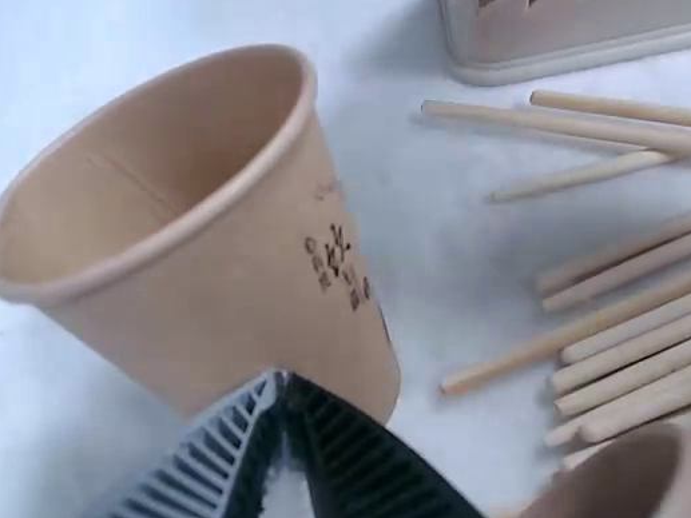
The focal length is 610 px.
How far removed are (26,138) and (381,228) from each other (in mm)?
136

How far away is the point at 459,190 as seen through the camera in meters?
0.18

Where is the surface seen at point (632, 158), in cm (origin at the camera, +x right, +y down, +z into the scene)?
(7.8, -2.7, 17.2)

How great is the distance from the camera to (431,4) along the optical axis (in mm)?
202

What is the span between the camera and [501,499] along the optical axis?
149 millimetres

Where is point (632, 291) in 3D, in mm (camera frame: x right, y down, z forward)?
(73, 8, 161)

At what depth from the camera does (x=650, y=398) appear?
0.15 meters

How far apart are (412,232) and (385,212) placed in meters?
0.01

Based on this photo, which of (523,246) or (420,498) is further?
(523,246)

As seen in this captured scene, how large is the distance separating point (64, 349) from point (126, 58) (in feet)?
0.36

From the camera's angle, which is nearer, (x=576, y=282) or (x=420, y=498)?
(x=420, y=498)

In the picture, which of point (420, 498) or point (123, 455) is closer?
point (420, 498)

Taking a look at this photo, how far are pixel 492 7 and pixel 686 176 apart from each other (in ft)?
0.23

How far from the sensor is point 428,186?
7.07 inches

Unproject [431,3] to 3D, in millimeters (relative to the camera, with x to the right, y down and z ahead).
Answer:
(28, -83, 202)

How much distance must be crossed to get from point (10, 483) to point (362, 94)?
157 mm

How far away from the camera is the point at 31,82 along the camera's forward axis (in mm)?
224

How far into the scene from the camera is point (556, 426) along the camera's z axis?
15.3 centimetres

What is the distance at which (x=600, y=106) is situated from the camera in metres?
0.18

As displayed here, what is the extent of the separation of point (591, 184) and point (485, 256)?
35 millimetres

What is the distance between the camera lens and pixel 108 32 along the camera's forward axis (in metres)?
0.23
